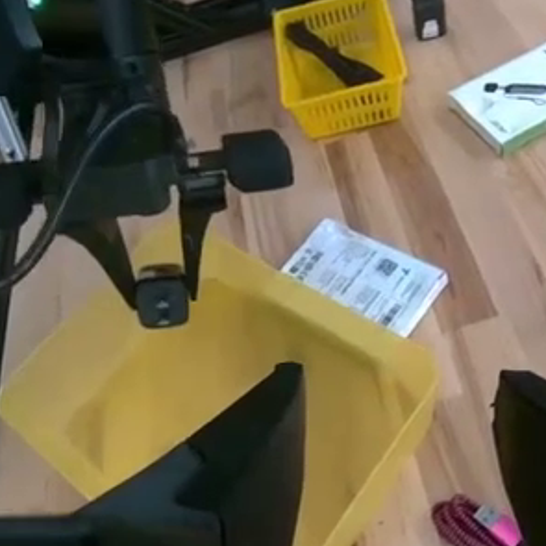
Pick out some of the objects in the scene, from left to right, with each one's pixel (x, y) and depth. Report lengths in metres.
- small black box: [161, 293], 0.386 m
- black brush: [352, 73], 0.576 m

